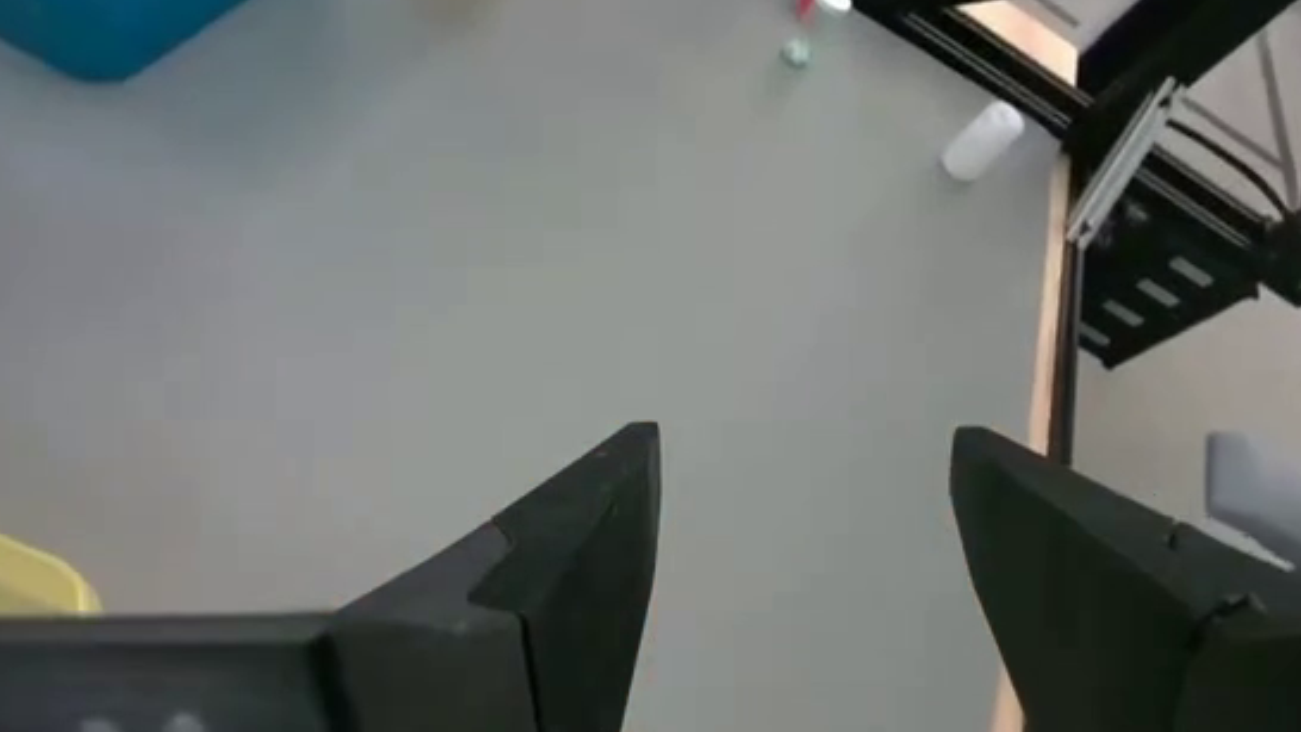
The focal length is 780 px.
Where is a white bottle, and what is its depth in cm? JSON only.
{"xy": [997, 127], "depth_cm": 57.1}
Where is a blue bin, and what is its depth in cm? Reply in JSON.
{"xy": [106, 17], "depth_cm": 33.2}
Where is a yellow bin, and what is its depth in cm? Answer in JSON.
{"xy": [27, 585], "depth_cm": 24.5}
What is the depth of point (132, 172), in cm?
35.1
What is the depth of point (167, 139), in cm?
36.4
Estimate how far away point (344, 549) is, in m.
0.32
